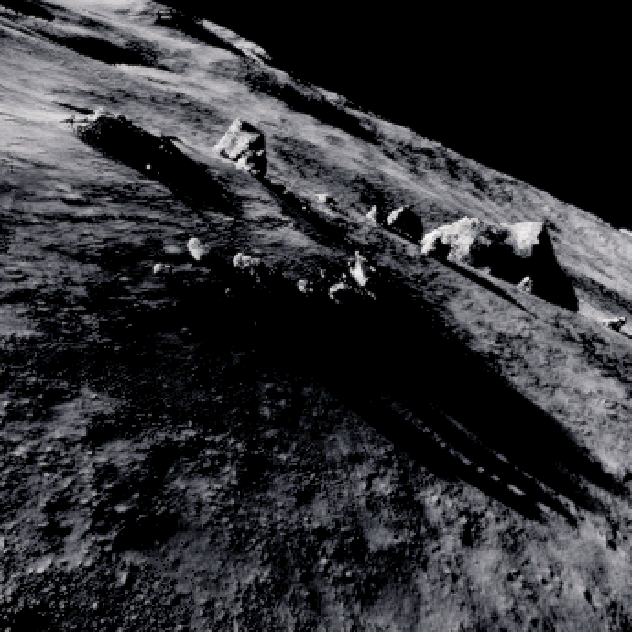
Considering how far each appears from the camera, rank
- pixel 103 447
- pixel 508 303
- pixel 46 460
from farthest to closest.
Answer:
pixel 508 303 > pixel 103 447 > pixel 46 460

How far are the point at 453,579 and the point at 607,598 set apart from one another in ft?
15.1

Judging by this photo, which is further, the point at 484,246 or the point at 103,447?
the point at 484,246

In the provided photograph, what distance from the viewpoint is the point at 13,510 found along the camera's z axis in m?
7.22

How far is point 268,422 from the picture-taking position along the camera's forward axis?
13047mm

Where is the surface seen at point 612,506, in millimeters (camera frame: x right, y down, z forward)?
(8470, 5353, 19416)

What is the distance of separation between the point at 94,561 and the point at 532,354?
26.7 m

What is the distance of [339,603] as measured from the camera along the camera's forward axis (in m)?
9.82

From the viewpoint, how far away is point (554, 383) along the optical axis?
28087mm

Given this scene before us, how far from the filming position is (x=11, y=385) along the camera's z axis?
9.16 metres

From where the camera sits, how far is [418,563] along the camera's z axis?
11978 mm

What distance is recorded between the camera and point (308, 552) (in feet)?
34.1

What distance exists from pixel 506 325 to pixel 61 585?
97.2ft

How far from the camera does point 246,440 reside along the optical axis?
12.1 metres

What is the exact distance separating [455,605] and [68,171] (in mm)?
14905

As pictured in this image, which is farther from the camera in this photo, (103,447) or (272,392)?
(272,392)

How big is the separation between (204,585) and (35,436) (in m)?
3.17

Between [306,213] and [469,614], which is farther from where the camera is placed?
[306,213]

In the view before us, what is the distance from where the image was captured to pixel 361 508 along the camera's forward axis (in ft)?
40.9

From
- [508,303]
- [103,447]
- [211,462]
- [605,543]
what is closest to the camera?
[103,447]

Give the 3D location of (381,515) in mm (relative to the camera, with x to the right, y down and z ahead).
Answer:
(1218, 3883, 12657)

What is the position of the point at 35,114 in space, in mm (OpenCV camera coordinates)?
(-11186, -8030, 21341)

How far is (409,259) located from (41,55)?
61.3m
